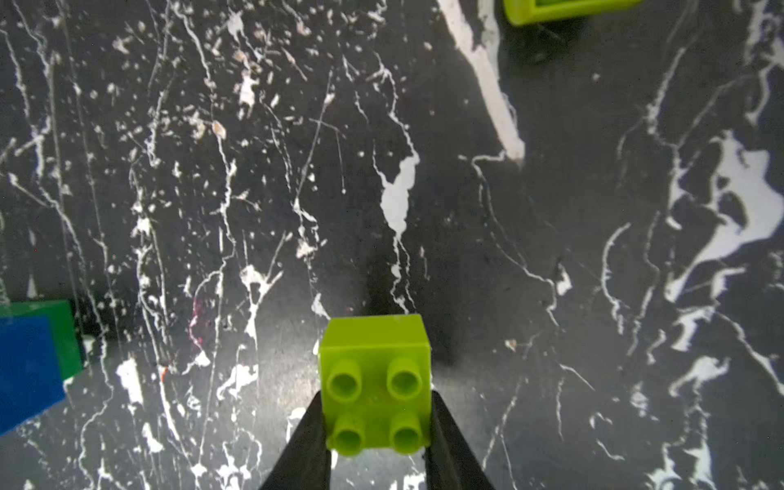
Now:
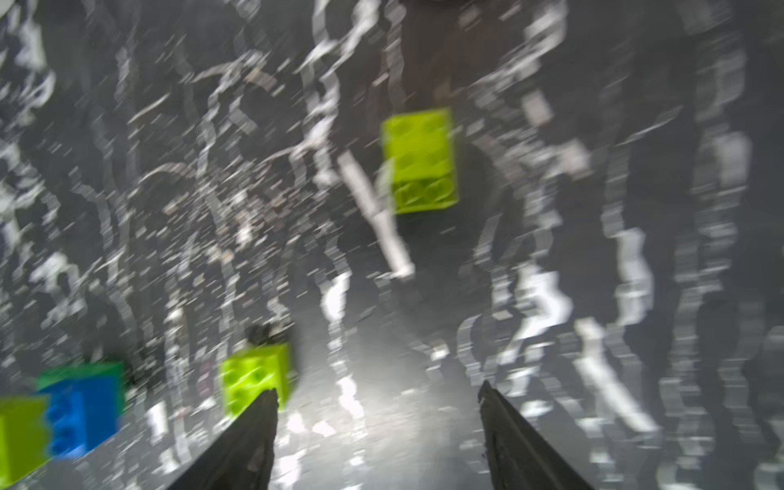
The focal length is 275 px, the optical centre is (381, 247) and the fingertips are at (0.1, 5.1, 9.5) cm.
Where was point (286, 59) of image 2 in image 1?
out of view
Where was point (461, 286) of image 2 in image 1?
[607, 175]
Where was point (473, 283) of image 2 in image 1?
[625, 171]
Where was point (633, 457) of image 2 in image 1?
out of view
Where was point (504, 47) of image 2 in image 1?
out of view
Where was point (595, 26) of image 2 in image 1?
out of view
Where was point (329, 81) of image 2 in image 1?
out of view
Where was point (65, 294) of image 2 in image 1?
out of view
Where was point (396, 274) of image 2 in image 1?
[498, 156]
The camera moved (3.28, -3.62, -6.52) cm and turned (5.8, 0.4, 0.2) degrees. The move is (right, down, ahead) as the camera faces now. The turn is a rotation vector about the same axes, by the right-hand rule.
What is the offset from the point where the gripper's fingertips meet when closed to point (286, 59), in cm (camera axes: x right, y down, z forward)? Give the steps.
Same point in image 1: out of view, so can't triangulate
Depth by eye ≈ 17.1 cm
Right of the camera ≈ -5.8 cm
Down from the camera ≈ -10.9 cm
Offset = (right, down, depth) - fingertips = (-5.8, -10.9, 17.1) - (0.1, 5.1, 9.5) = (-5.9, -16.0, 7.6) cm
Between the fingers? no
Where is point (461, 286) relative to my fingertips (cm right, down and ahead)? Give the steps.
Same point in image 1: (607, 175)
Lens distortion: small
Corrected for the turn = (607, 175) rotated by (-5.8, -0.4, -0.2) degrees = (599, 204)
Shift in x = 599 - 461 = 138 px
Pixels from centre = 599 - 381 = 218 px
Depth = (focal length · move right - pixels from centre · move ahead) / shift = (275 · 3.28 - 218 · (-6.52)) / 138 = (902 - (-1421.36)) / 138 = 2323.36 / 138 = 16.8 cm
Right of the camera ≈ 4.9 cm
Down from the camera ≈ 2.2 cm
Offset = (right, down, depth) - fingertips = (4.9, 2.2, 16.8) - (0.1, 5.1, 9.5) = (4.8, -2.9, 7.3) cm
Between the fingers? no
